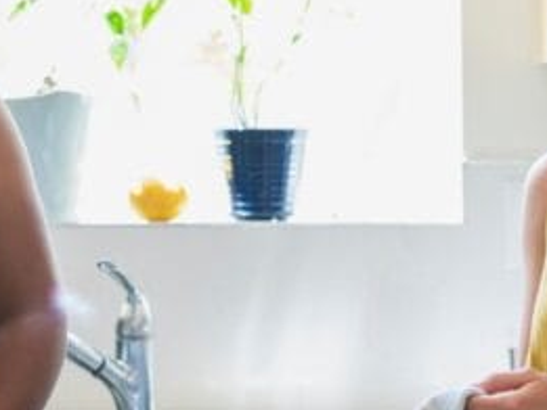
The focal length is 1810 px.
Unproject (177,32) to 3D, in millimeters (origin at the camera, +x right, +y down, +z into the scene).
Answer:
(-152, -272, 2843)

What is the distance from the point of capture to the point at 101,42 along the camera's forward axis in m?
2.86

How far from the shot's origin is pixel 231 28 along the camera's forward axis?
280cm

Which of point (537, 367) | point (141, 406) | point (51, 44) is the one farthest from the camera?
point (51, 44)

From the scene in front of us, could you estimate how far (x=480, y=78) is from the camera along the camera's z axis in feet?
8.61

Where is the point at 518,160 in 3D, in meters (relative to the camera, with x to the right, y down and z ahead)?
(0.35, -0.07, 2.62)

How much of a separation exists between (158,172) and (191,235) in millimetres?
193

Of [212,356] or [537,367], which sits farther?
[212,356]

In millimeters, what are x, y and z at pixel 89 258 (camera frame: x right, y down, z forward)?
(-267, 77, 2609)

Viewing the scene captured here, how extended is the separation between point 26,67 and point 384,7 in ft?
1.89

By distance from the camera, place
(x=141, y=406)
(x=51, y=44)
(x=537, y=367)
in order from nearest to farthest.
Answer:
(x=537, y=367), (x=141, y=406), (x=51, y=44)

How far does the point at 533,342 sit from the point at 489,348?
712mm

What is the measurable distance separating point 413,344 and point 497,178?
0.27m

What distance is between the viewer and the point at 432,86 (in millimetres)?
2863

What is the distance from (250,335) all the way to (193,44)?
1.60ft

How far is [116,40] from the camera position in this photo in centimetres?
278

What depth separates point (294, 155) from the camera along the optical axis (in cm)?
265

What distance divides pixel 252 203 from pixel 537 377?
0.98 meters

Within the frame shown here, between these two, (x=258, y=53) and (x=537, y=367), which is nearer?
(x=537, y=367)

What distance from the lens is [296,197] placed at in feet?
8.85

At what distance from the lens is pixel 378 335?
262cm

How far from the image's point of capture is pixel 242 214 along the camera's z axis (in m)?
2.66
